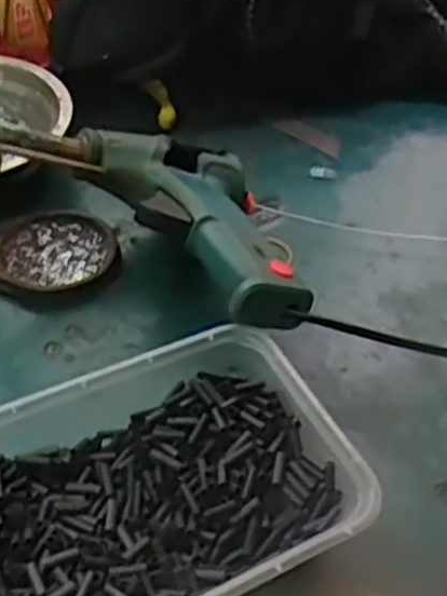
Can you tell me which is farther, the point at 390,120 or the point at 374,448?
the point at 390,120

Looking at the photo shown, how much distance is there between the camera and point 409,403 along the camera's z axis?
0.391 meters

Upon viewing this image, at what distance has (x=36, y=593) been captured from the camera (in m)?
0.298

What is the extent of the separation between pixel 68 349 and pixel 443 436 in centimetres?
18.5

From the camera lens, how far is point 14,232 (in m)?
0.450

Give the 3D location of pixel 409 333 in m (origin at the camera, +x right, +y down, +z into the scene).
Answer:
(0.098, 0.019, 0.420)

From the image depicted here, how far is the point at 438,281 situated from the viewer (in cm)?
44.5

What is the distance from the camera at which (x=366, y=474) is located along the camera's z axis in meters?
0.314

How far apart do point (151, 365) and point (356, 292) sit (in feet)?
0.452

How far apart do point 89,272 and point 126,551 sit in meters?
0.169

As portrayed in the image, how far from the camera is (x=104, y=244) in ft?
1.467

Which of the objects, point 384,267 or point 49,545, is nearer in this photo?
point 49,545

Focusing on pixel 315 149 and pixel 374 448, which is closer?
pixel 374 448

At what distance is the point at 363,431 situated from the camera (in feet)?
1.214

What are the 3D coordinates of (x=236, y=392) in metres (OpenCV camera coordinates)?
(0.006, 0.042, 0.356)

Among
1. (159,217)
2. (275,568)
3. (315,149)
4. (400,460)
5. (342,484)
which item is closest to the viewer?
(275,568)

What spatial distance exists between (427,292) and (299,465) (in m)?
0.151

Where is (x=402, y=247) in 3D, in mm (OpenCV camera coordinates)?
(103, -29, 461)

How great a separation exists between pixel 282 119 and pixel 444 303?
0.179 m

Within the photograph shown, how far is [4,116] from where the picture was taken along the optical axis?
1.693 feet

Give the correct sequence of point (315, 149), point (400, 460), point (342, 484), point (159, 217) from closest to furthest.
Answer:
point (342, 484), point (400, 460), point (159, 217), point (315, 149)

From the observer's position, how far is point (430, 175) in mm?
513

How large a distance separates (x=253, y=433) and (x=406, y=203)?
0.697ft
